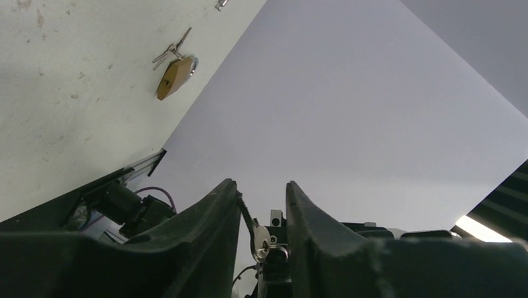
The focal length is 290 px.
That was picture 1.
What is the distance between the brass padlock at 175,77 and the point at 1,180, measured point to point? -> Around 0.244 m.
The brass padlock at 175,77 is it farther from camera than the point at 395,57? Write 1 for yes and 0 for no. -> 0
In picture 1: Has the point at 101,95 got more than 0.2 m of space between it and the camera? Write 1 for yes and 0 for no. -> 1
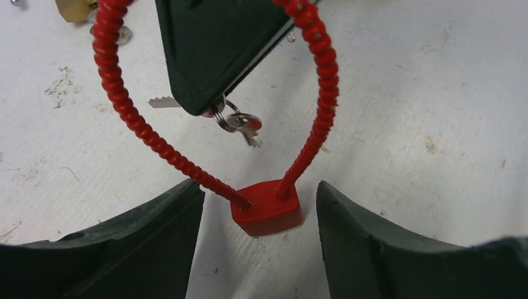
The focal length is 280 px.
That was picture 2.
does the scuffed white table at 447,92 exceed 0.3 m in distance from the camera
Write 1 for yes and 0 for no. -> 0
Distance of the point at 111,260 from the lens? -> I'd estimate 0.065 m.
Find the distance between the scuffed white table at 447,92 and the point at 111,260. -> I get 0.213 m.
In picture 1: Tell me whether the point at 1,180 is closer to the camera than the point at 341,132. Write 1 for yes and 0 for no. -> 1
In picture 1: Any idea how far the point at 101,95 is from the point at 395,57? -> Somewhere around 0.793 m.
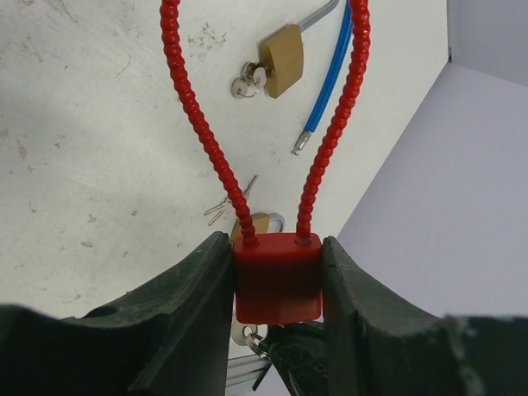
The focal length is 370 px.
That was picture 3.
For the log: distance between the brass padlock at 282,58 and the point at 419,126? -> That's roughly 0.543 m.
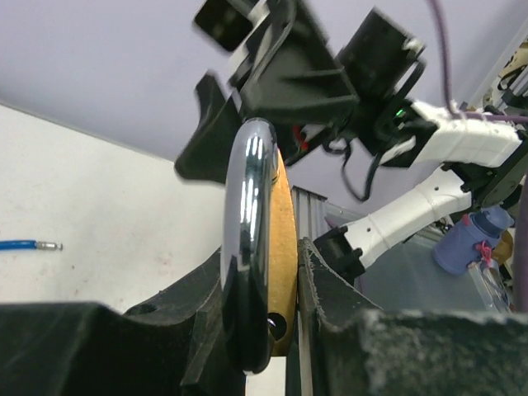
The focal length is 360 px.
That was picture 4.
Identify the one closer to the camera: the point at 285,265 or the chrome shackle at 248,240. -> The chrome shackle at 248,240 sits closer.
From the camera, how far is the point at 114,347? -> That's 0.033 m.
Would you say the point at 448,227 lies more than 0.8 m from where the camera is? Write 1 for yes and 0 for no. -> 1
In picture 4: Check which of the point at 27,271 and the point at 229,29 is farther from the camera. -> The point at 27,271 is the more distant one.
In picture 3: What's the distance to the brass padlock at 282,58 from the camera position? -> Roughly 0.351 m.
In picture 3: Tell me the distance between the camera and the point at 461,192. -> 0.717 m from the camera.
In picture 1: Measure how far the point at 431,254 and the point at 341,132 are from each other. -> Close to 0.857 m.
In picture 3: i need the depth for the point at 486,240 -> Looks like 0.674 m.
